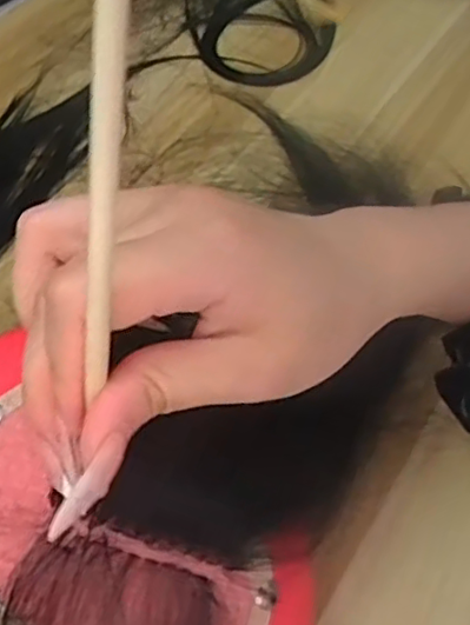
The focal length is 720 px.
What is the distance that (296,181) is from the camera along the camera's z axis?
486 mm

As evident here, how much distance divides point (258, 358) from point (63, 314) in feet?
0.18

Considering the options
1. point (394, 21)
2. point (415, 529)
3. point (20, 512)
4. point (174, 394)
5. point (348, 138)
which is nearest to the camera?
point (174, 394)

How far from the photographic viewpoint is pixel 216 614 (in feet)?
0.85

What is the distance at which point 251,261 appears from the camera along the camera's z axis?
0.20 metres

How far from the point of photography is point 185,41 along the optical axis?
0.57 m

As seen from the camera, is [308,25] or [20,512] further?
[308,25]

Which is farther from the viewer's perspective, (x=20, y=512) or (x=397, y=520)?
(x=397, y=520)

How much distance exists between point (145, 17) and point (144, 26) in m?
0.01

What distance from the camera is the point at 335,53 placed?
22.14 inches

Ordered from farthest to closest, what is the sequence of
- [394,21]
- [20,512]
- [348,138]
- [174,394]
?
[394,21], [348,138], [20,512], [174,394]

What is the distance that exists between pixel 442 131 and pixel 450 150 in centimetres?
2.0

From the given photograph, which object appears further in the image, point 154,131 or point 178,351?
point 154,131

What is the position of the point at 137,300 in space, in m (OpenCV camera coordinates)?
(-0.025, -0.004, 0.189)

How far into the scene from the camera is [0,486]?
0.852 feet

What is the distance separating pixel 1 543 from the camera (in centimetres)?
25.3

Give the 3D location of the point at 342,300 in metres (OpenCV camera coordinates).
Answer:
(0.033, -0.004, 0.220)

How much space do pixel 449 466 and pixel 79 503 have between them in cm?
23.4

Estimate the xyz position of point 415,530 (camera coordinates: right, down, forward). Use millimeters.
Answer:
(88, 104, 358)

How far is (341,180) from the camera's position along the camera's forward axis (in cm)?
48.2

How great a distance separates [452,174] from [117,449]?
36.6cm

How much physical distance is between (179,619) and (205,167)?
317mm

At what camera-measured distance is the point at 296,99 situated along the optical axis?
1.718 ft
